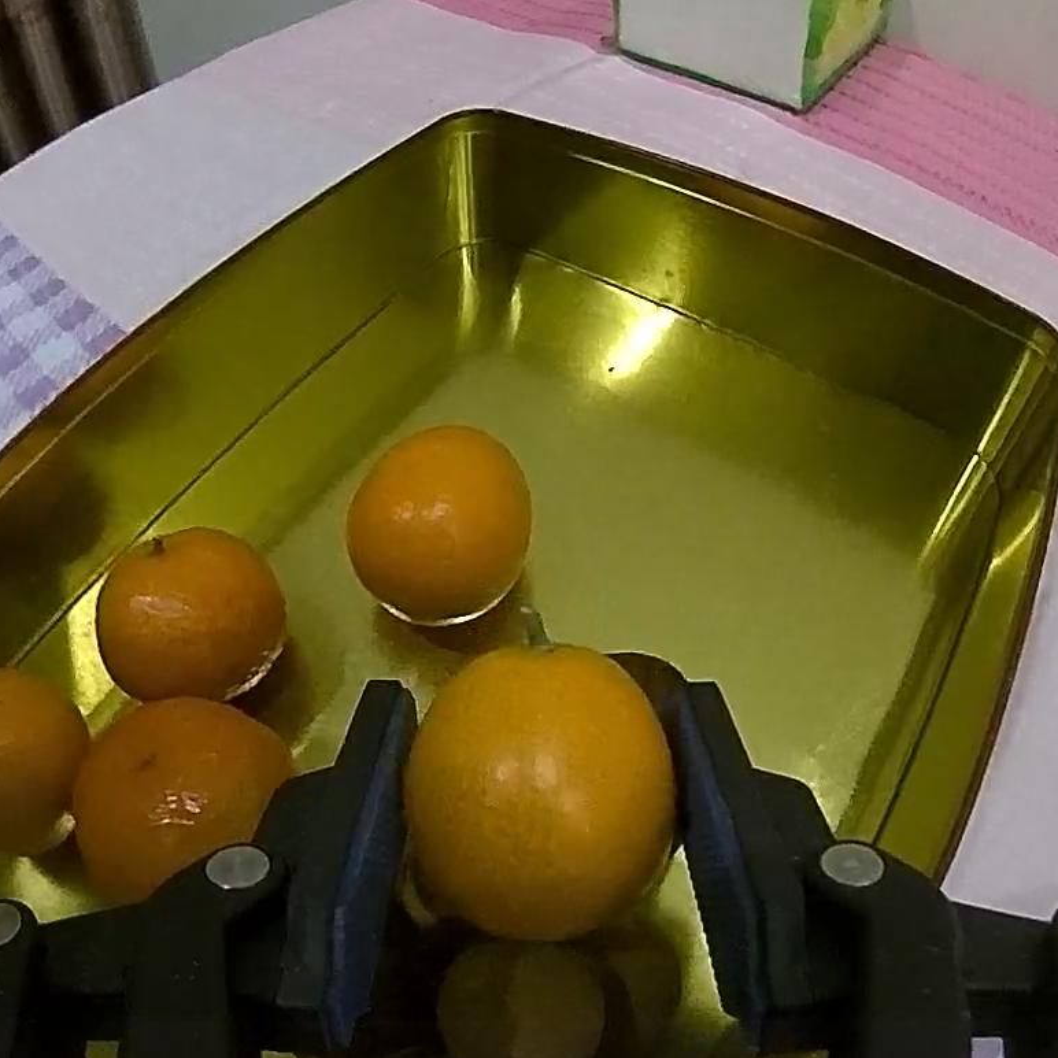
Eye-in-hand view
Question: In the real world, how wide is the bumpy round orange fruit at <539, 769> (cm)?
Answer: roughly 3.3 centimetres

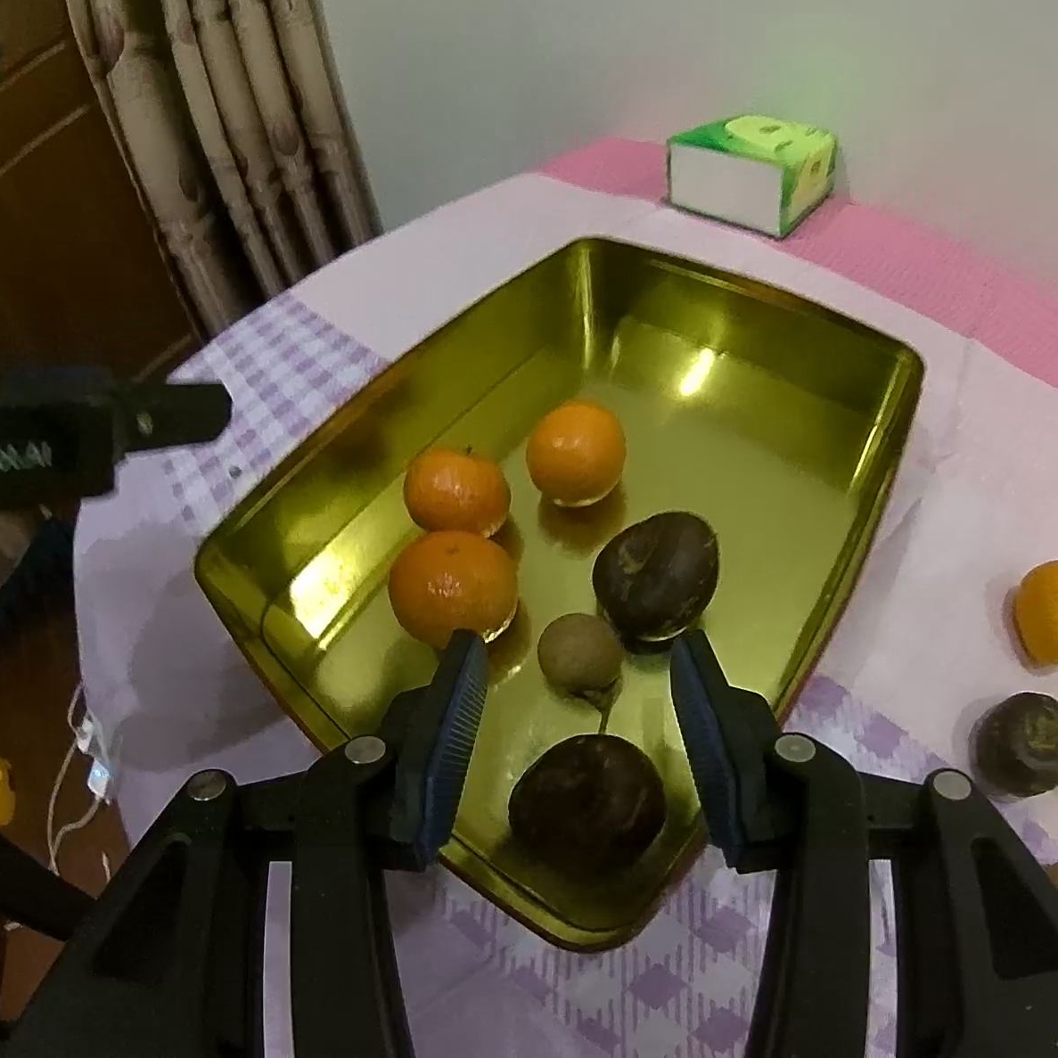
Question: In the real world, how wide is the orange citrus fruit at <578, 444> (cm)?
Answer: roughly 3.5 centimetres

